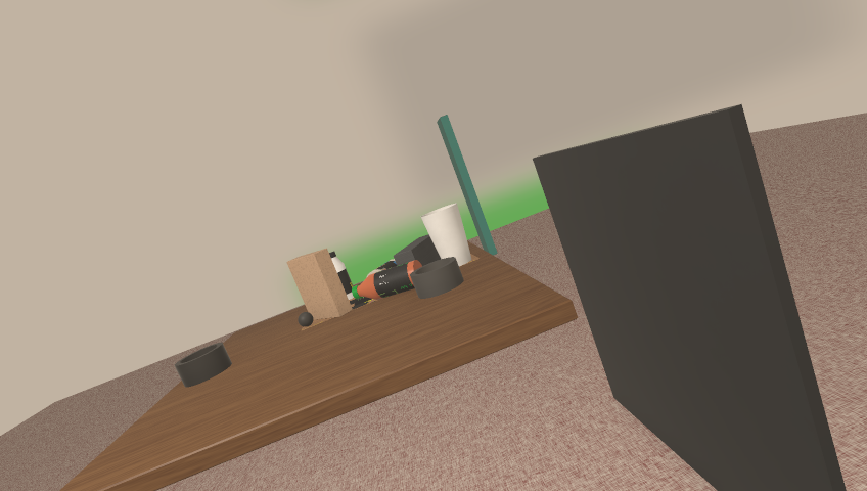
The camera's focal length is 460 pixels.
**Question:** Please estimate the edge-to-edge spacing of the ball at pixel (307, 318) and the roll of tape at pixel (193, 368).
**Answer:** roughly 6.1 inches

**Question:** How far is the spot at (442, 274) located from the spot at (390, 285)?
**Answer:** roughly 6.5 inches

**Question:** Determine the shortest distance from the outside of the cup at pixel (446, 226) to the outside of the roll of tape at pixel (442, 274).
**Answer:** roughly 3.6 inches

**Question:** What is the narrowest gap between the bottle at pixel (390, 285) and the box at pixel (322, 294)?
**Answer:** roughly 0.6 inches

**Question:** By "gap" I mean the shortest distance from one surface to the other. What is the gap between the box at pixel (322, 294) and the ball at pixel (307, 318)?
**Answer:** roughly 0.7 inches

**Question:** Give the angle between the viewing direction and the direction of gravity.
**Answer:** roughly 82 degrees

